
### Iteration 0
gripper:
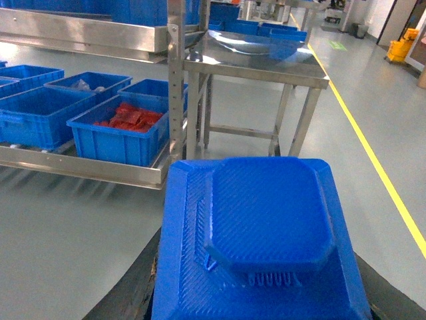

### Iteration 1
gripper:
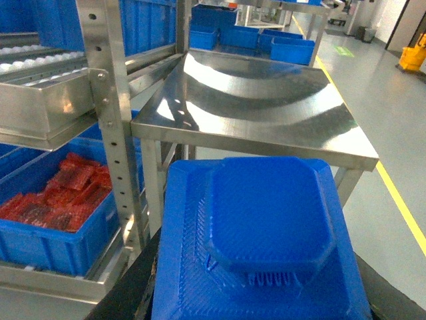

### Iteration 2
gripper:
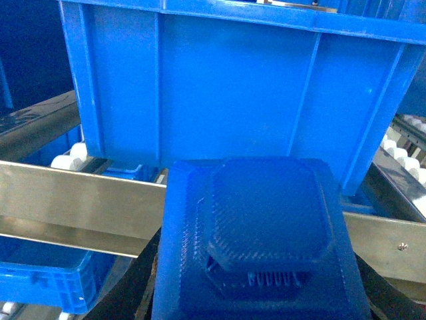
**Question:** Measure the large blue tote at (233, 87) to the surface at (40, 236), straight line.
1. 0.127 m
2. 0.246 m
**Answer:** 2

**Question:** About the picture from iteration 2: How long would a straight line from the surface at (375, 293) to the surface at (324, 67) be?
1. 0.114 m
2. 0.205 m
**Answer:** 2

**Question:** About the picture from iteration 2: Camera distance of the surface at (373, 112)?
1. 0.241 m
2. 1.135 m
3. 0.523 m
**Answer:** 1

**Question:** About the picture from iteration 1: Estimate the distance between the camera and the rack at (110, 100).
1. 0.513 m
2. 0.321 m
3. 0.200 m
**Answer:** 1

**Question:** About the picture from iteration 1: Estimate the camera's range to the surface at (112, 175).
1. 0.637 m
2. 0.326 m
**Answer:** 1

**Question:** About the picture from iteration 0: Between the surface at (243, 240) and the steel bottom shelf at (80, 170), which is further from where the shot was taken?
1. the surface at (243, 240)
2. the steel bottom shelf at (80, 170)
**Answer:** 2

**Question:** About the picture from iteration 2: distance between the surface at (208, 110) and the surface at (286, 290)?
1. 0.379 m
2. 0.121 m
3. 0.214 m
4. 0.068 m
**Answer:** 3

